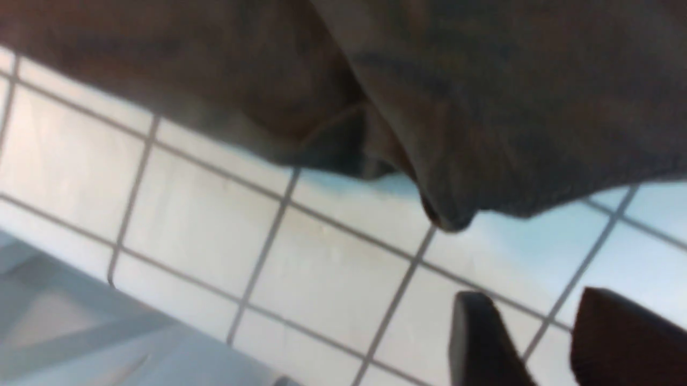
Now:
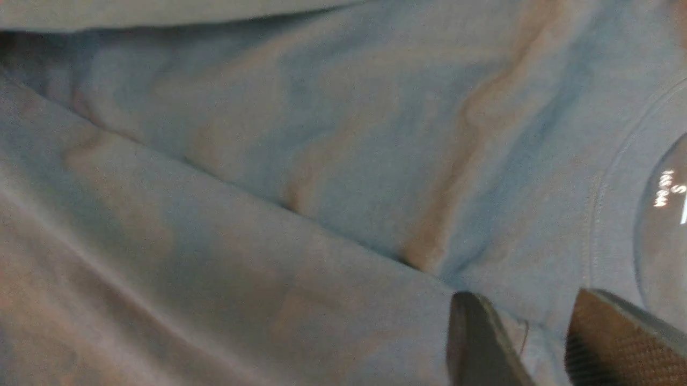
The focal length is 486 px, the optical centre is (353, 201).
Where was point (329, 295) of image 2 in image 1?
out of view
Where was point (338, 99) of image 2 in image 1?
out of view
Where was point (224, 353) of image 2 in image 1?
out of view
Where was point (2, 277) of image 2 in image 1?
out of view
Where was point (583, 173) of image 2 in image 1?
out of view
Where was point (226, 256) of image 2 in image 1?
out of view
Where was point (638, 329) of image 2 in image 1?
on the gripper
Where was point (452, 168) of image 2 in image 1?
out of view
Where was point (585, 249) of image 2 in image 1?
out of view
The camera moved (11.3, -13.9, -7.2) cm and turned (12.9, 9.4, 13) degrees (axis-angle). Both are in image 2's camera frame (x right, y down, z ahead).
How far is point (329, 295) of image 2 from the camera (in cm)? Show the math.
Same point in image 1: out of view, so can't triangulate
Estimated depth ~ 23.0 cm
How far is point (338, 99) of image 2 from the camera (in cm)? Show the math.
Same point in image 1: out of view, so can't triangulate
Estimated depth ~ 22.7 cm
